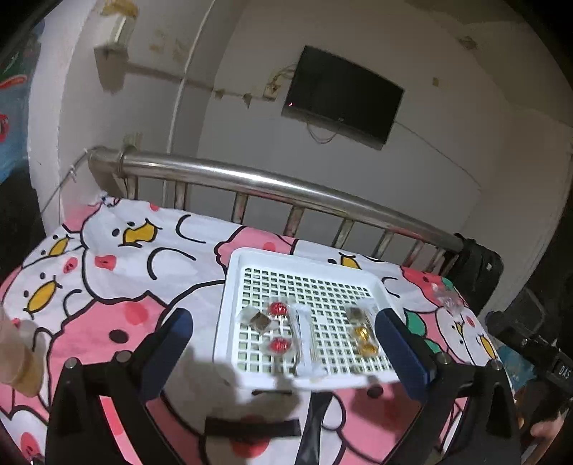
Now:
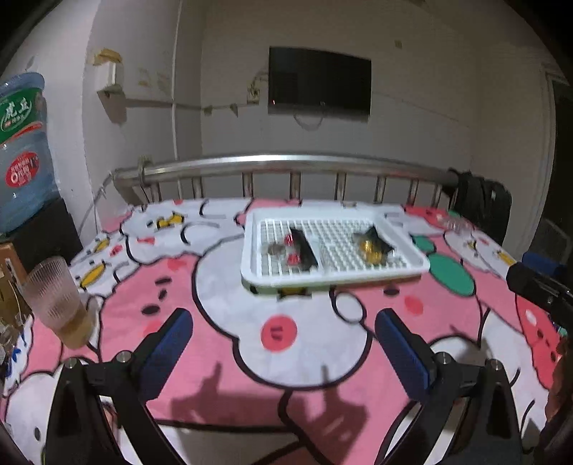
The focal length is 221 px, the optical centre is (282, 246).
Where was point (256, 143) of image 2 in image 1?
[259, 142]
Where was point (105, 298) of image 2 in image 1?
[52, 335]
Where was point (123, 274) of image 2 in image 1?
[74, 306]
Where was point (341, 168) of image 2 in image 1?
[350, 214]
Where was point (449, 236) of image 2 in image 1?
[441, 314]
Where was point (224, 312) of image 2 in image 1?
[188, 402]
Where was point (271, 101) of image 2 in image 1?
[289, 102]
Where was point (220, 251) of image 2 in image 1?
[191, 302]
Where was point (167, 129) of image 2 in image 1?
[169, 106]
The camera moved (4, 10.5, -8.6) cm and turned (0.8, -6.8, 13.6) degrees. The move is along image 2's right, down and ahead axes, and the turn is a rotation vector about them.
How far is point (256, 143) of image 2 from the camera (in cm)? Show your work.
Match in image 1: (259, 142)
Lens distortion: too large to triangulate
Depth ≈ 147.4 cm
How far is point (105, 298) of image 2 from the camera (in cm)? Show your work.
Match in image 1: (52, 335)
Lens distortion: too large to triangulate
Depth ≈ 26.3 cm
